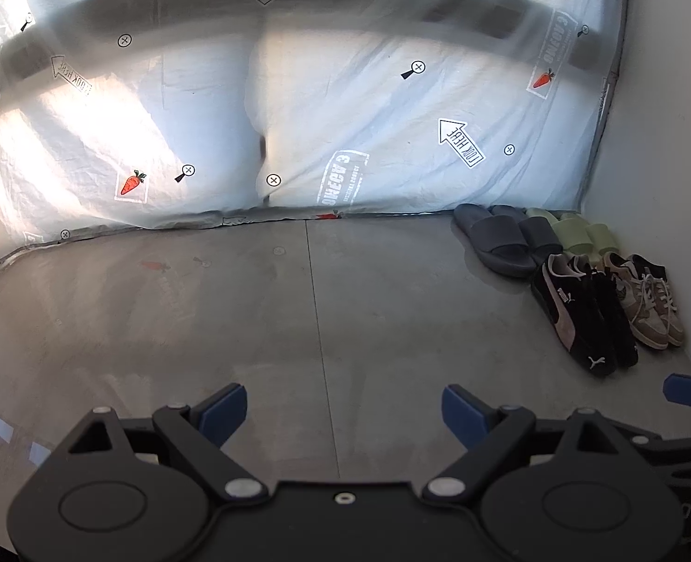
I'd like the distance from the camera to the translucent plastic sheet near (340, 119). No need to be exact. Reply in plain English.
=> Close to 64 cm.
Are the camera and the spot at (233, 36) separated by more than 30 cm?
=> Yes
Report the depth value at the grey floor near (200, 314). No need to be exact. Reply in plain English.
=> The camera is 52 cm from the grey floor near (200, 314).
